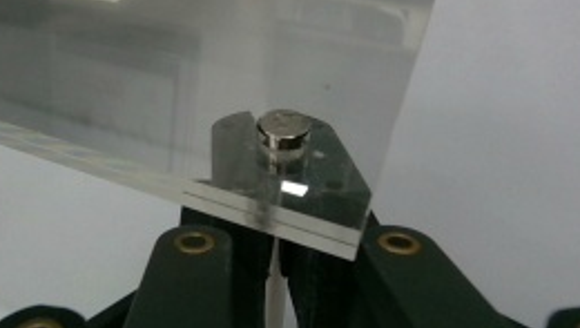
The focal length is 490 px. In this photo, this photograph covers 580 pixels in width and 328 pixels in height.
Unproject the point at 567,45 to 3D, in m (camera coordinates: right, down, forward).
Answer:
(0.097, -0.042, 0.183)

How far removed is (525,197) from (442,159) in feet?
0.078

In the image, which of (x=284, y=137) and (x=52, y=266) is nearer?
(x=284, y=137)

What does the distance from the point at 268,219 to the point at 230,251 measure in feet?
0.033

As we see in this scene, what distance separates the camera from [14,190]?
149 mm

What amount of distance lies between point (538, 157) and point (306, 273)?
10.2cm

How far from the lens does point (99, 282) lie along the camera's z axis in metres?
0.131

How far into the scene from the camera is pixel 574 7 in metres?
0.195

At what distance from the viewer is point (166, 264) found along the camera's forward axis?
0.223 feet

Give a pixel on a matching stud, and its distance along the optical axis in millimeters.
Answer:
(284, 132), 88 millimeters

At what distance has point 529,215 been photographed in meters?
0.143

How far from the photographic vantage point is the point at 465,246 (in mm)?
137

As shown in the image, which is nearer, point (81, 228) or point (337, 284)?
point (337, 284)

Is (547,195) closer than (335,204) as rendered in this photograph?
No

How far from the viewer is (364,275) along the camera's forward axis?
0.073 m

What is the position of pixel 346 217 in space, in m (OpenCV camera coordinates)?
(0.009, 0.009, 0.082)

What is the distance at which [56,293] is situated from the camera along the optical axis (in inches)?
5.07
